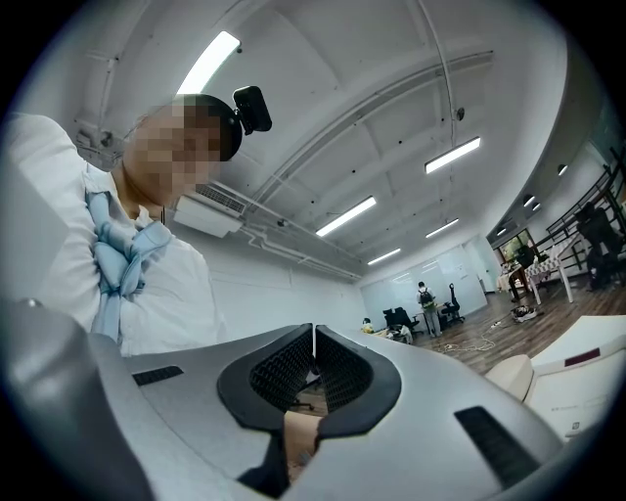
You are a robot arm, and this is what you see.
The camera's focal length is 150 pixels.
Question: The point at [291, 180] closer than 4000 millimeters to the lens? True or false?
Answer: True.

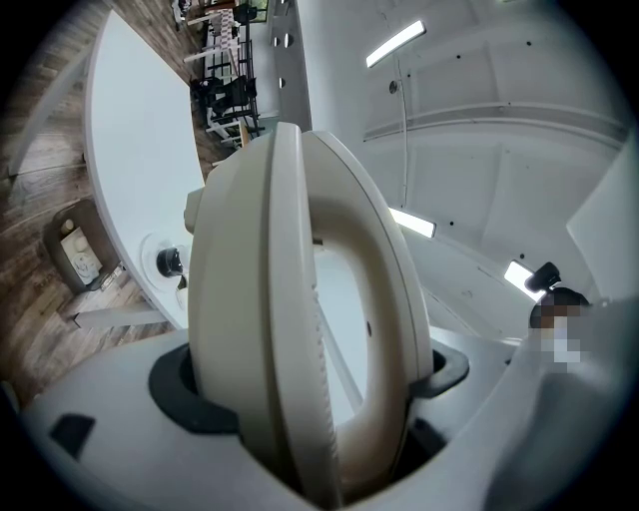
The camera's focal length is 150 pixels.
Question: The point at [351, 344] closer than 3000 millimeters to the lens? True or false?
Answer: True.

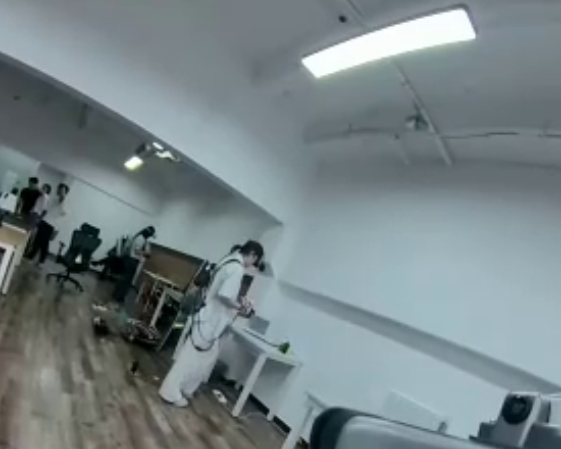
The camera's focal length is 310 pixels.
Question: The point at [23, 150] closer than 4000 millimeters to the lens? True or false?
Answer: False.

